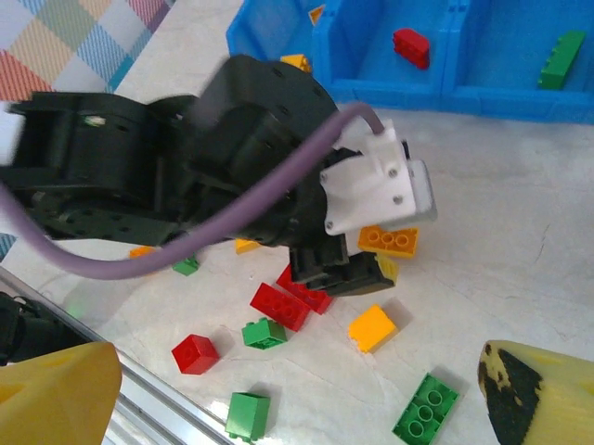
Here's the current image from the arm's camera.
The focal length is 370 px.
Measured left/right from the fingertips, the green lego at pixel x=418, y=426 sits 11.3 cm right.
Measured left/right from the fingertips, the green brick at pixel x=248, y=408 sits 4.9 cm left.
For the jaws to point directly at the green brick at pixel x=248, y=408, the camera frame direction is down.
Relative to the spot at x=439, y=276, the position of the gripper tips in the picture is lower.
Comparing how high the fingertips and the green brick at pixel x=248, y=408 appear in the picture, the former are higher.
